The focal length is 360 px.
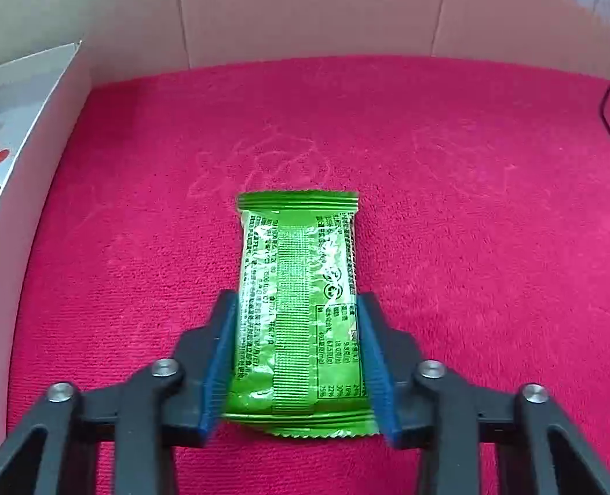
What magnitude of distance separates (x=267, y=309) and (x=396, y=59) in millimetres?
230

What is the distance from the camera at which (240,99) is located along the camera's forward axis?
20.6 centimetres

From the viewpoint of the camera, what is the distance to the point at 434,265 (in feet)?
0.467

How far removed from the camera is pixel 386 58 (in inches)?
9.73

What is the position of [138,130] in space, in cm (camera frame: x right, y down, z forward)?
(-9.9, -6.8, 18.7)

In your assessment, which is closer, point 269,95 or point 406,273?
point 406,273

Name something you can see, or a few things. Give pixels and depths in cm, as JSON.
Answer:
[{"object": "white box", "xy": [28, 200], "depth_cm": 12.4}, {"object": "green snack packet", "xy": [298, 304], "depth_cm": 11.6}, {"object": "pink cloth", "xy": [474, 188], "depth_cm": 16.9}]

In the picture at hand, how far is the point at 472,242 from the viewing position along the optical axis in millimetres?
150

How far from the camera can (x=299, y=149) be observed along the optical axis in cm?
18.0

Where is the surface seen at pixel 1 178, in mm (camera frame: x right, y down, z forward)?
(-185, -38, 156)

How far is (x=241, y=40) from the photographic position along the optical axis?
22.3cm

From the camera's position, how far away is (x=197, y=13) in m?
0.200

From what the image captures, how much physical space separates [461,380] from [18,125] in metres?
0.289

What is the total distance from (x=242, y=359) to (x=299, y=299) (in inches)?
1.08

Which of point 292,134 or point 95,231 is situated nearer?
point 95,231

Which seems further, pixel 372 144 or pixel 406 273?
pixel 372 144

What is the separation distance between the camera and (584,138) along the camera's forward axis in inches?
8.11

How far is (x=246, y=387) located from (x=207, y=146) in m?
0.128
